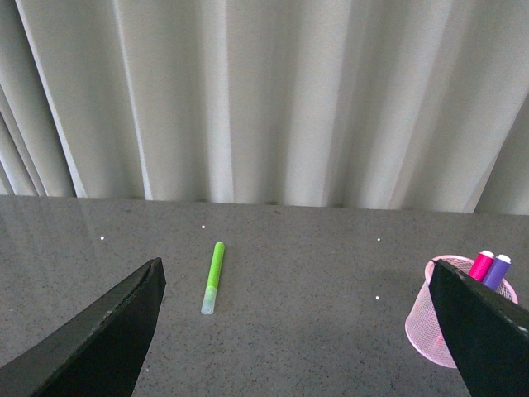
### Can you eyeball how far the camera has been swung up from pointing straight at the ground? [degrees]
Roughly 59 deg

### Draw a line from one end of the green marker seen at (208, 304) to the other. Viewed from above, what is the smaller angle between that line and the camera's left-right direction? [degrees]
Roughly 88 deg

